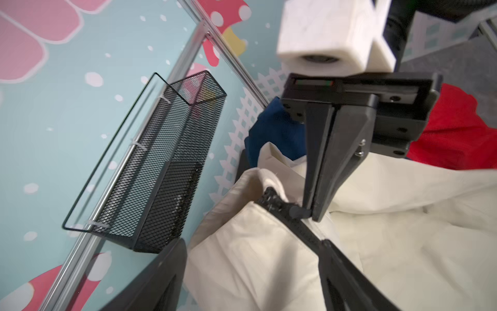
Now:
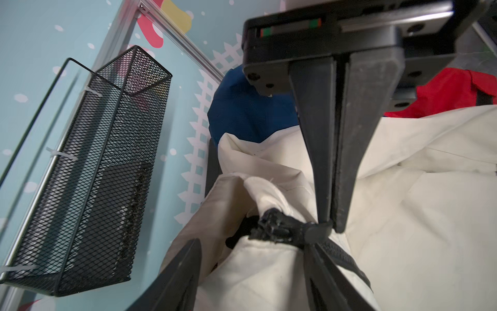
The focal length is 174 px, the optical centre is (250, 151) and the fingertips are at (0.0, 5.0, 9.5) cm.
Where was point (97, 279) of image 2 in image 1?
[155, 247]
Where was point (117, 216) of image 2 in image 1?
[173, 202]
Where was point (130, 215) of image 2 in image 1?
[182, 203]
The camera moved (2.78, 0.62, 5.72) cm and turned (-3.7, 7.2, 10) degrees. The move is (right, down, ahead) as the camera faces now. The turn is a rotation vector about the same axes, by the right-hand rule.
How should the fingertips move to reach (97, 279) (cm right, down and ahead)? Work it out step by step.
In image 1: (155, 247)
Lens distortion: small
With the camera's turn undone = (155, 247) rotated by (3.7, -7.2, -10) degrees = (147, 256)
Disparity in x = 147 - 97 = 50 px
Pixels from centre = 147 - 250 = -103 px
Depth = (focal length * move right - pixels from centre * move ahead) / disparity = (174 * 2.78 - (-103) * 5.72) / 50 = (483.72 - (-589.16)) / 50 = 1072.88 / 50 = 21.5 cm
Right of the camera ~ -19.1 cm
Down from the camera ~ 15.0 cm
Offset = (right, down, depth) - fingertips = (-19.1, 15.0, 21.5) - (0.0, 5.0, 9.5) = (-19.1, 10.0, 12.0) cm
Between the fingers? no
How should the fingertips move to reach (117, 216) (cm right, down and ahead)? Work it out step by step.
In image 1: (173, 202)
Lens distortion: small
With the camera's turn undone = (173, 202) rotated by (3.7, -7.2, -10) degrees = (157, 208)
Disparity in x = 157 - 117 = 40 px
Pixels from centre = 157 - 250 = -93 px
Depth = (focal length * move right - pixels from centre * move ahead) / disparity = (174 * 2.78 - (-93) * 5.72) / 40 = (483.72 - (-531.96)) / 40 = 1015.68 / 40 = 25.4 cm
Right of the camera ~ -19.6 cm
Down from the camera ~ 9.0 cm
Offset = (right, down, depth) - fingertips = (-19.6, 9.0, 25.4) - (0.0, 5.0, 9.5) = (-19.6, 4.0, 15.9) cm
Between the fingers? no
